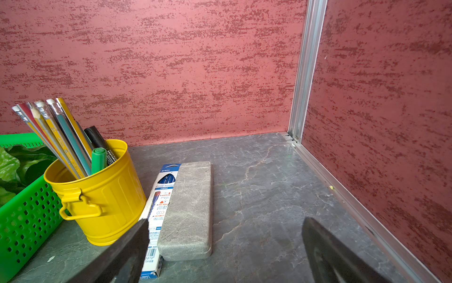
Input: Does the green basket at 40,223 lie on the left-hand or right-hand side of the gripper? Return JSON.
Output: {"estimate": "left"}
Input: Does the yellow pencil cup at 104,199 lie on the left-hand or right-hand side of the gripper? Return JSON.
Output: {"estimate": "left"}
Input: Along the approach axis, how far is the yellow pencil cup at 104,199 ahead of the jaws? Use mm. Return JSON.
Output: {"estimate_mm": 83}
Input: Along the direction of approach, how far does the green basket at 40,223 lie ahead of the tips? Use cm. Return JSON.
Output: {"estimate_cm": 8.3}
